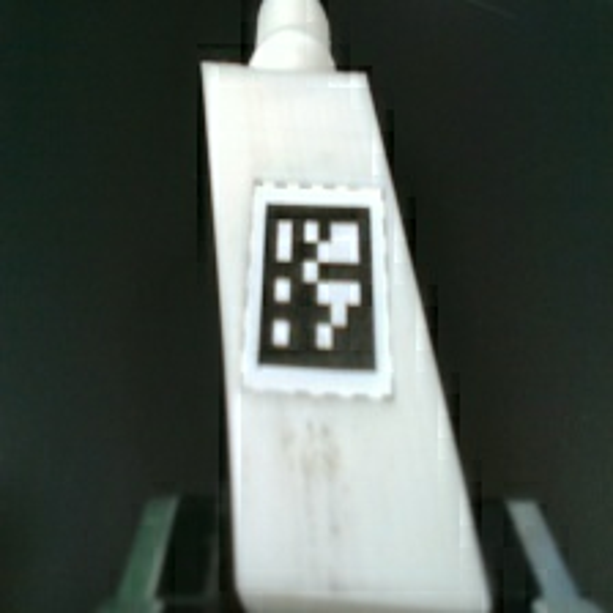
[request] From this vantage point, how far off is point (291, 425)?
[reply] 67 mm.
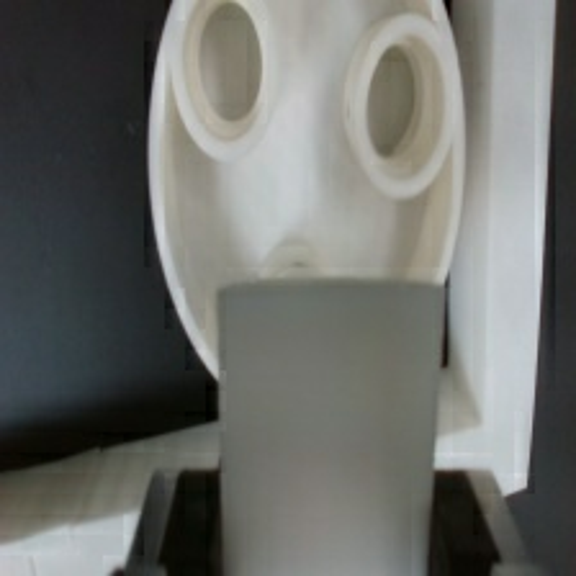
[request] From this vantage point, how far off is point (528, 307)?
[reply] 143 mm.
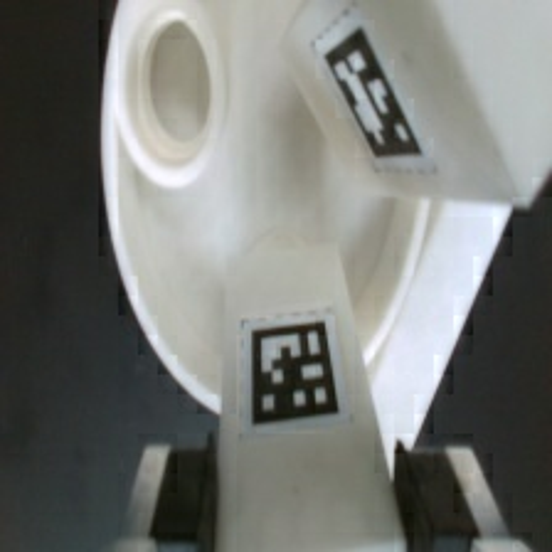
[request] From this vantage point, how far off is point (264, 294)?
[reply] 93 mm.
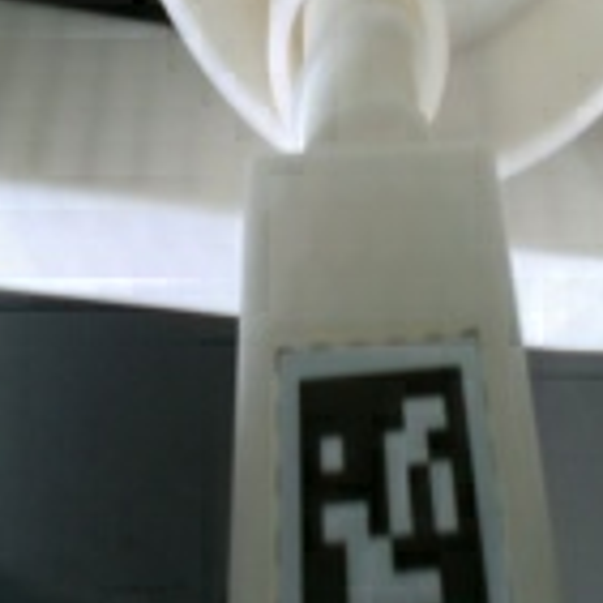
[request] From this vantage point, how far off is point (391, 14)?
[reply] 96 mm.
